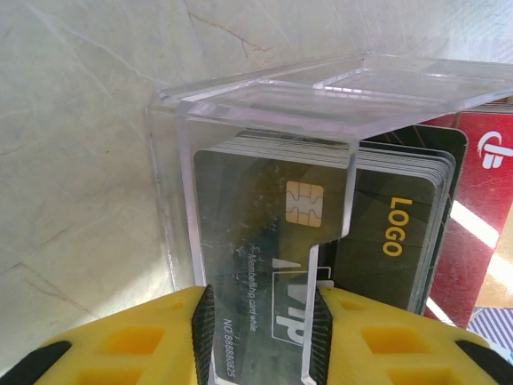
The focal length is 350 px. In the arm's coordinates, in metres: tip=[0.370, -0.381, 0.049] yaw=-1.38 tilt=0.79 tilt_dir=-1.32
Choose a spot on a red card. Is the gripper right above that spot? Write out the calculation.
Red card: at (494, 189)
Going straight down, the gripper lands at: (261, 304)
Gap right in the image ≈ 0.056 m
Gap up in the image ≈ 0.026 m
Image right, in the arm's axes = (cos(yaw), sin(yaw)) = (cos(-1.38), sin(-1.38)) = (0.190, -0.982)
Image up, in the arm's axes = (-sin(yaw), cos(yaw)) = (0.982, 0.190)
Move = gap right × image right + gap up × image up = 0.056 × (0.190, -0.982) + 0.026 × (0.982, 0.190) = (0.036, -0.050) m
Goal = tip + move = (0.370, -0.381) + (0.036, -0.050) = (0.406, -0.431) m
Distance to move = √(0.036² + (-0.050)²) = 0.062 m
Lined up (within 0.02 m)? 0.062 ≥ 0.02, so no
